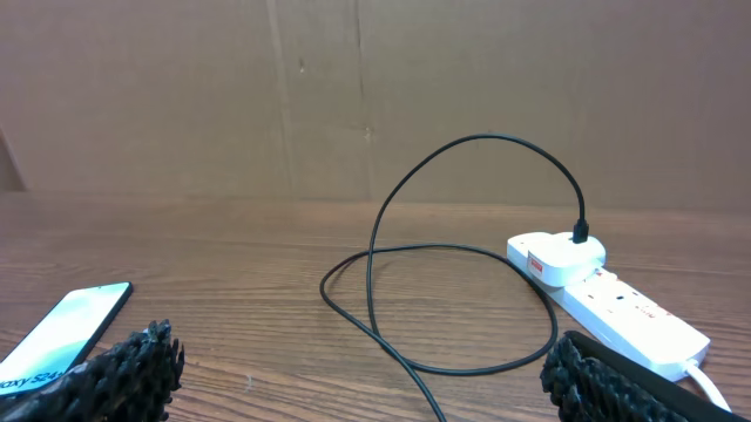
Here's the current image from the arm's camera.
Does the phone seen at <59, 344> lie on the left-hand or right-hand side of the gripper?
Looks like left.
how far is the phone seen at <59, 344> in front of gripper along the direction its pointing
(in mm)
Looks like 214 millimeters.
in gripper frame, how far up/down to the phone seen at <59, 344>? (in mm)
It's 209 millimeters down in the gripper's frame.
